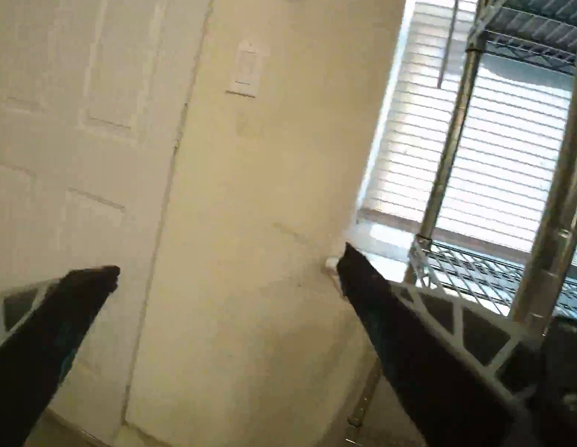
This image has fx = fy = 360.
The camera sees the spot at (x=6, y=93) at a depth of 93 centimetres.
The depth at the spot at (x=112, y=310) is 93 centimetres.
Seen from the camera, the spot at (x=404, y=260) lies at a depth of 78 centimetres.
